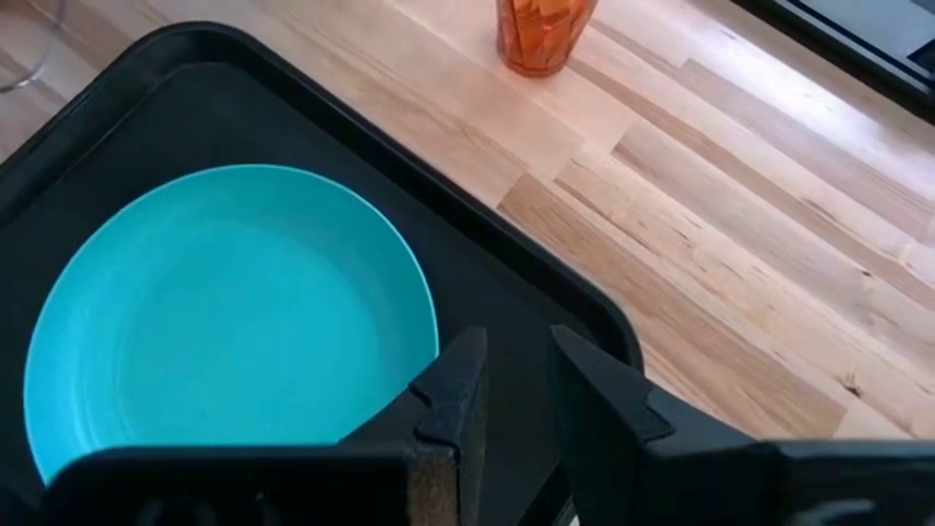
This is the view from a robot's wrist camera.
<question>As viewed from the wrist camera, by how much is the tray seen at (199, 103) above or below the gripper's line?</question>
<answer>Target offset 2 inches up.</answer>
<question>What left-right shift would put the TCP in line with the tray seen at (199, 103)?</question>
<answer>It comes to 9 inches left.</answer>
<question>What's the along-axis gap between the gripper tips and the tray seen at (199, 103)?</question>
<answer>I'd say 12 inches.</answer>
